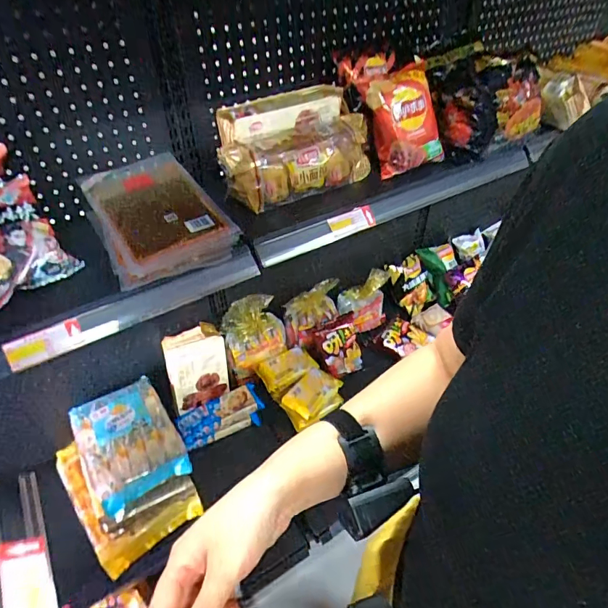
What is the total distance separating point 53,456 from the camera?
41.68 inches

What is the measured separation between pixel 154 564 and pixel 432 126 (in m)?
1.077

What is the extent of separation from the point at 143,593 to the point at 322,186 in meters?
1.117

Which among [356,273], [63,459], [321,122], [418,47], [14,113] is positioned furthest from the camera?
[356,273]

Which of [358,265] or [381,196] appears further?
[358,265]

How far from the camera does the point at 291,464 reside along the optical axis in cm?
37.9

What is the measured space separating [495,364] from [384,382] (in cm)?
12.5

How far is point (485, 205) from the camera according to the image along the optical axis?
1.335m

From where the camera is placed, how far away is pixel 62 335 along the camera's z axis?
591 mm

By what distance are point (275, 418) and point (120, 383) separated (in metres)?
0.411

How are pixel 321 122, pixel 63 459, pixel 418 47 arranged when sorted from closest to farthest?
pixel 321 122
pixel 418 47
pixel 63 459

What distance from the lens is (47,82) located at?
2.197ft

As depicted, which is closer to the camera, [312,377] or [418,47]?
[418,47]

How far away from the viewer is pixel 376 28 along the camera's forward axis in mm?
806

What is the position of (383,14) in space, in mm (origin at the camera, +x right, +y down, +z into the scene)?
(148, -540, 802)

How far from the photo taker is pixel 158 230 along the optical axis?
2.098ft

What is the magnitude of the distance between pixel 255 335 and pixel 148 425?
0.328 meters

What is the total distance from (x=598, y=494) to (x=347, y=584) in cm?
109.3

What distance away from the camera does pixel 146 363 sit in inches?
42.17

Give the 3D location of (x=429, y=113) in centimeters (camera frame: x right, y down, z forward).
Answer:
(23.4, -35.7, 80.5)

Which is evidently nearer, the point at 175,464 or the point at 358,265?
the point at 175,464

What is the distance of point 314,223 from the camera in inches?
29.32

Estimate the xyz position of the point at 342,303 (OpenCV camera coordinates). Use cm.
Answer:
(11.2, -0.1, 124.2)
